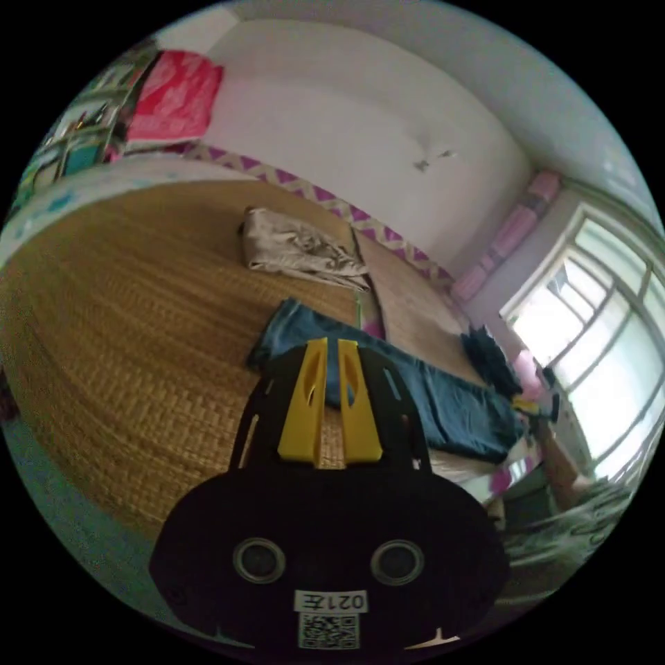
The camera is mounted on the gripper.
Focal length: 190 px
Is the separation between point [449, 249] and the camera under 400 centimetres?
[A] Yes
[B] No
[A] Yes
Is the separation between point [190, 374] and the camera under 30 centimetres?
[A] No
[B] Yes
[B] Yes
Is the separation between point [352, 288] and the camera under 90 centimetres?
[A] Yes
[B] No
[A] Yes
